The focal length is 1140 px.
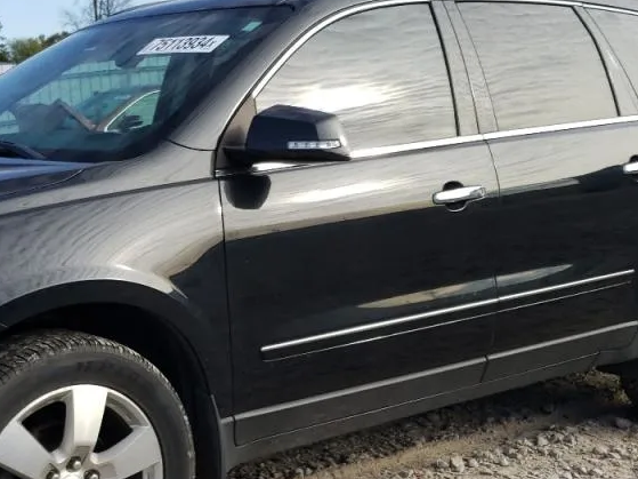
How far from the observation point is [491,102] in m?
3.99

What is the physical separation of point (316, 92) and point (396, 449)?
1.60 meters

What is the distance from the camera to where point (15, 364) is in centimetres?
271

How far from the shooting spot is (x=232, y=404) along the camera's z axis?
10.6 ft

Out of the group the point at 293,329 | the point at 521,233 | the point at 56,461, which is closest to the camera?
the point at 56,461

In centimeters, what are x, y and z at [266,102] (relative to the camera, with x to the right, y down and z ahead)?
(-16, -40, 338)

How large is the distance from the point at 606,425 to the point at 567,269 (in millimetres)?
972

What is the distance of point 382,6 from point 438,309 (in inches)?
38.8

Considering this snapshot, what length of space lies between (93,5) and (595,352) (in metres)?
41.0

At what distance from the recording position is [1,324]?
2710 mm

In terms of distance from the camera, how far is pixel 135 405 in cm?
293

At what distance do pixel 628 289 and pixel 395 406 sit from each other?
1.19 m

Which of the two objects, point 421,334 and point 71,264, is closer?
point 71,264

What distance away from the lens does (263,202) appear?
3274mm

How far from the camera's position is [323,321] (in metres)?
3.41

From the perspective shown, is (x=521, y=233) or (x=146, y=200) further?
(x=521, y=233)

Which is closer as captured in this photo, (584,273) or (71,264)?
(71,264)

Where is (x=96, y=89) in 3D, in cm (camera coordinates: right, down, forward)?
(-72, -48, 368)

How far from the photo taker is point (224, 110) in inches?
130

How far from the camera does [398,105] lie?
371 cm

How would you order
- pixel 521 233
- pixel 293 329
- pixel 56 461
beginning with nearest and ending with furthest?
pixel 56 461, pixel 293 329, pixel 521 233

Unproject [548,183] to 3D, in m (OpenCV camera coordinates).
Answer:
(0.77, -0.18, 4.06)

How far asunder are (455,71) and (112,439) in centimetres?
175
